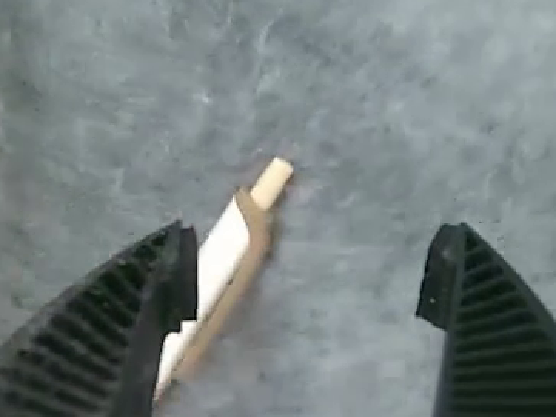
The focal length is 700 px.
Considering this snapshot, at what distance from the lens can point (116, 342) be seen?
0.104 m

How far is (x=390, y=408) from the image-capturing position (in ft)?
0.598

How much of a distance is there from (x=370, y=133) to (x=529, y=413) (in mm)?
85

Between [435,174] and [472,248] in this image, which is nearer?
[472,248]

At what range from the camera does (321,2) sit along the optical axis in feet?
0.507

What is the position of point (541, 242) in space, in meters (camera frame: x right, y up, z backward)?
(0.062, -0.008, -0.170)

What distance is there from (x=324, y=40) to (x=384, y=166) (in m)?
0.033

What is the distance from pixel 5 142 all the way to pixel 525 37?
0.401ft

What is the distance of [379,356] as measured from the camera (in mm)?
178

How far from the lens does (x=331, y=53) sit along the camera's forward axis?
158 mm

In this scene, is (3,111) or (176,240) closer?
(176,240)

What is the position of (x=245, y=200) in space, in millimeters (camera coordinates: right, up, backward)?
(-8, 2, -164)

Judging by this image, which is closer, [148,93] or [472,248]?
[472,248]

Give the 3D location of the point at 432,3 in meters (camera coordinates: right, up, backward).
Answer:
(0.034, 0.046, -0.155)

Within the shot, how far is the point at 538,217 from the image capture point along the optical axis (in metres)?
0.168

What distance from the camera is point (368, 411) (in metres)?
0.182

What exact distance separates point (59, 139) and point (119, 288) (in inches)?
2.44

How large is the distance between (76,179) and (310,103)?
59mm

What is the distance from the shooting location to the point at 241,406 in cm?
18.2

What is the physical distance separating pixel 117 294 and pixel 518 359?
0.198 feet

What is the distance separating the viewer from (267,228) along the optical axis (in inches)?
6.61
